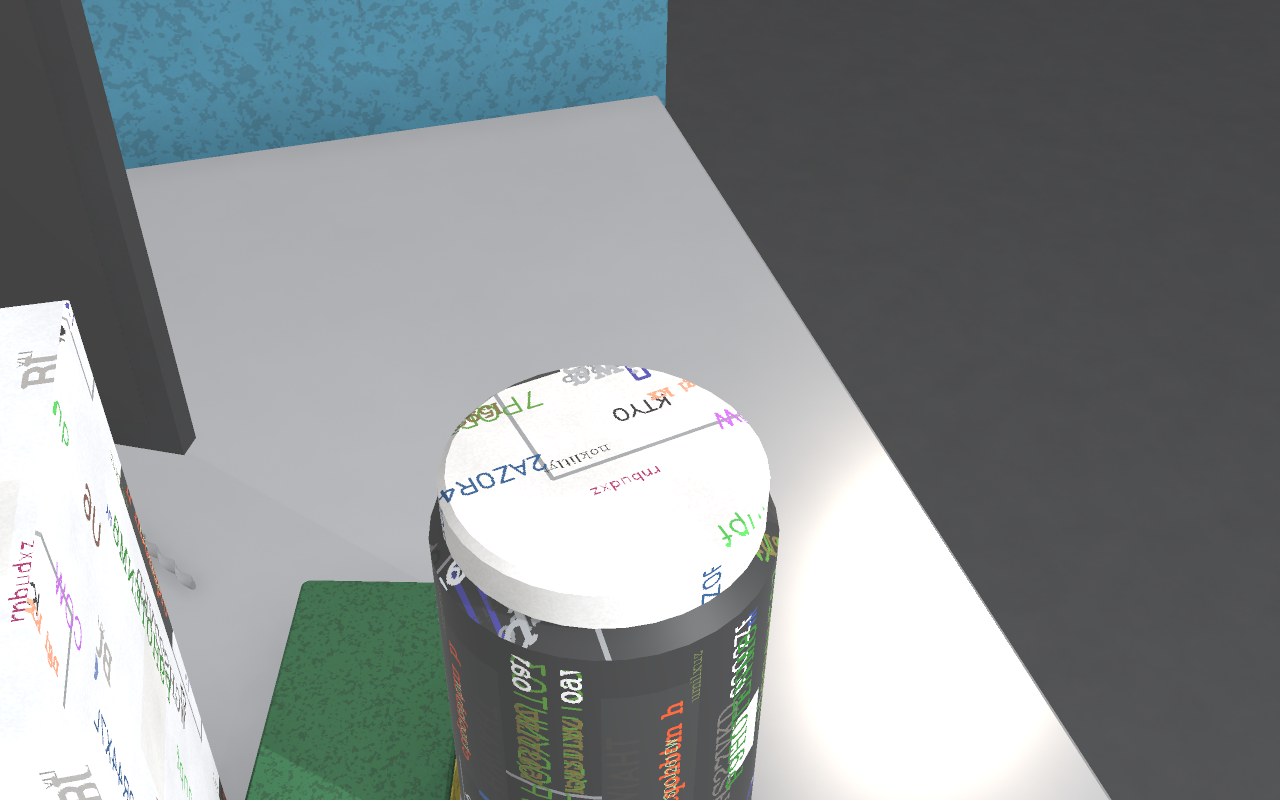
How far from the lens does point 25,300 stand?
1.289ft

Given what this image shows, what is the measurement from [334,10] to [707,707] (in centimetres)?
50.5

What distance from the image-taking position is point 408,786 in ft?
1.373

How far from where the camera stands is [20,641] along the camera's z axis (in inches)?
9.55

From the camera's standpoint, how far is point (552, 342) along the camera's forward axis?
0.624 m

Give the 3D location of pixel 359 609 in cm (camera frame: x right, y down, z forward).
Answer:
(-9.4, 7.0, 47.1)

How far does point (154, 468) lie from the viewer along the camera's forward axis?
56.0 cm

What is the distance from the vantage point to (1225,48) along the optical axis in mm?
2852

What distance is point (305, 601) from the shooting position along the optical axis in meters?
0.473

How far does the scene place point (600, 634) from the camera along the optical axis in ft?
1.051

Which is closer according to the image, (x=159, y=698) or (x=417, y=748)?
(x=159, y=698)

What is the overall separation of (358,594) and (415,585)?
1.9 cm

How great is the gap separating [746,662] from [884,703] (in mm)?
144

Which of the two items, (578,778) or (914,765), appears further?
(914,765)

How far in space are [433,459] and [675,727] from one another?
0.811 feet

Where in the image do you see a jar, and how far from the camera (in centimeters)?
[604, 589], 31.1 centimeters

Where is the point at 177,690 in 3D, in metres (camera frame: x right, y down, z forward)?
(-0.124, 0.078, 0.377)

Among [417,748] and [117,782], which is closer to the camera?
[117,782]
